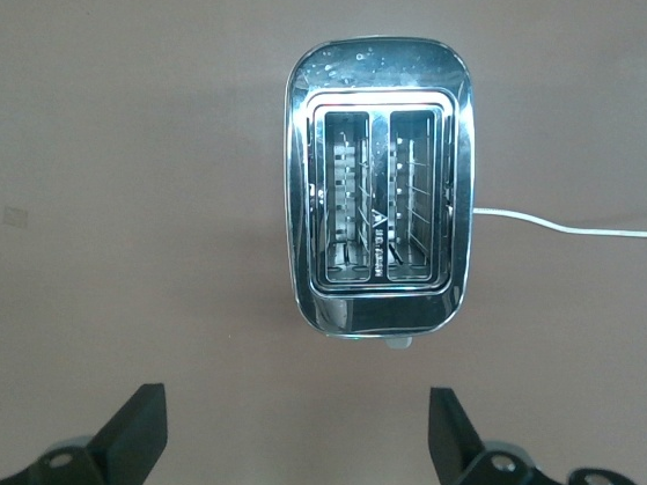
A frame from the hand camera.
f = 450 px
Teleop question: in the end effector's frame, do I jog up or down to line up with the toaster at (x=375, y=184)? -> Up.
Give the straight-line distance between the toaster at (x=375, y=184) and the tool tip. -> Roughly 23.5 cm.
